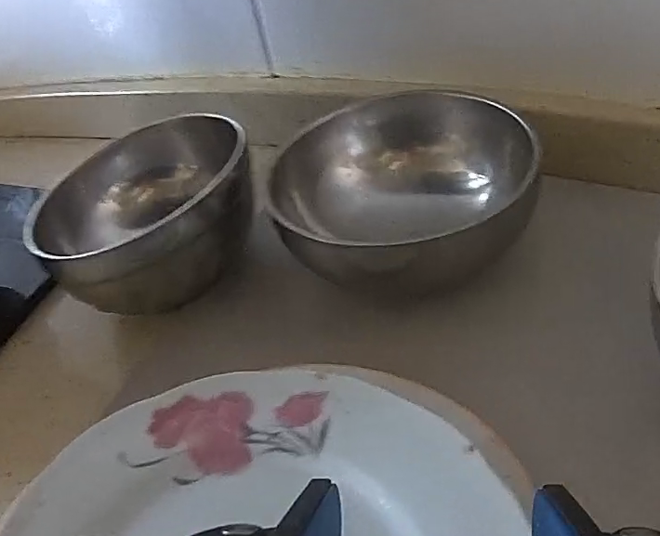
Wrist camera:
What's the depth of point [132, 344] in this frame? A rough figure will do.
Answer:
314mm.
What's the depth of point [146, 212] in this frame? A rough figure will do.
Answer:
349mm.
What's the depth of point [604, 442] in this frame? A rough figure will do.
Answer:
223mm.
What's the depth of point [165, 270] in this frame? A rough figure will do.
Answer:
293mm.
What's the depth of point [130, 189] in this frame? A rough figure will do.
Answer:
350mm.
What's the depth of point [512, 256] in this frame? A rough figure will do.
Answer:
303mm.
